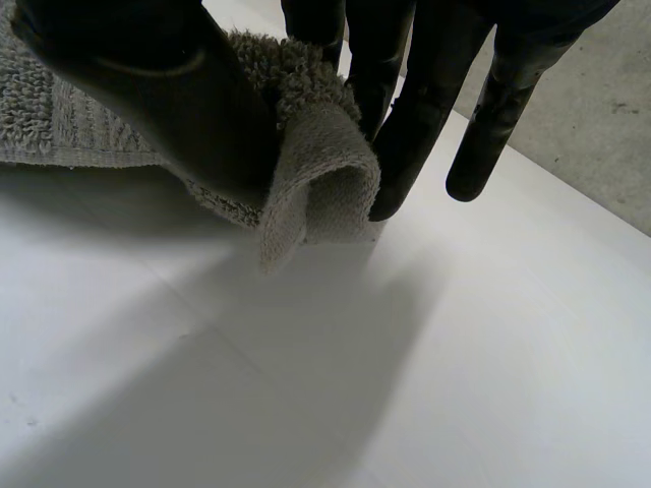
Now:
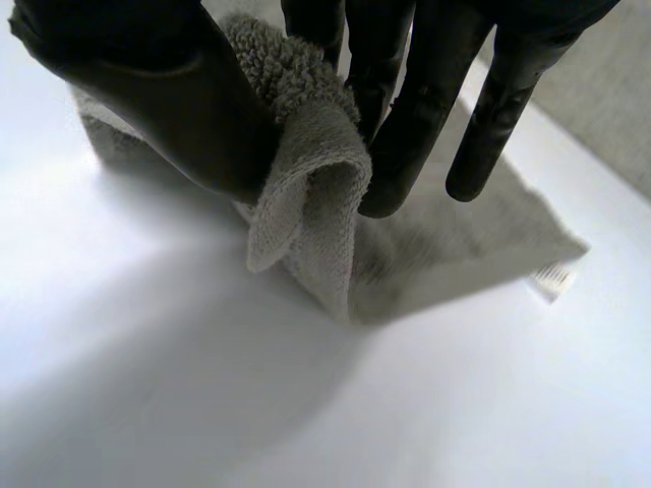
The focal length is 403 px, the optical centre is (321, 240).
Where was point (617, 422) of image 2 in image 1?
[561, 380]
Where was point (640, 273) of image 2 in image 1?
[567, 241]
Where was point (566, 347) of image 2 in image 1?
[497, 310]
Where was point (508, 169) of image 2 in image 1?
hidden
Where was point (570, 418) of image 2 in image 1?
[508, 382]
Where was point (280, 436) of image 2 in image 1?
[117, 438]
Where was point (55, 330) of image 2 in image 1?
out of view
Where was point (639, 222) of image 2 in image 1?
[560, 198]
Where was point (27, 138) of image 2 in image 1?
out of view
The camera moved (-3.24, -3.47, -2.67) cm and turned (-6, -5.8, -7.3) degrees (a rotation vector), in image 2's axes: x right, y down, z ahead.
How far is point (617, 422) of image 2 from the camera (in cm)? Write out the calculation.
In image 1: (561, 380)
Lens distortion: small
Without the rotation = (561, 380) rotated by (6, 5.8, 7.3) degrees = (592, 374)
Parallax in y = 374 − 422 = -48 px
Pixels from centre = 374 − 240 = 134 px
Depth = (focal length × move down − pixels from centre × move ahead) ÷ parallax = (403 × (-3.47) − 134 × (-2.67)) ÷ (-48) = (-1398.41 − (-357.78)) ÷ (-48) = -1040.63 ÷ (-48) = 21.7 cm
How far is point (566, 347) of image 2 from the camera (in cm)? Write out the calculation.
In image 1: (497, 310)
Lens distortion: small
Without the rotation = (497, 310) rotated by (6, 5.8, 7.3) degrees = (536, 295)
Parallax in y = 295 − 347 = -52 px
Pixels from centre = 295 − 240 = 55 px
Depth = (focal length × move down − pixels from centre × move ahead) ÷ parallax = (403 × (-3.47) − 55 × (-2.67)) ÷ (-52) = (-1398.41 − (-146.85)) ÷ (-52) = -1251.56 ÷ (-52) = 24.1 cm
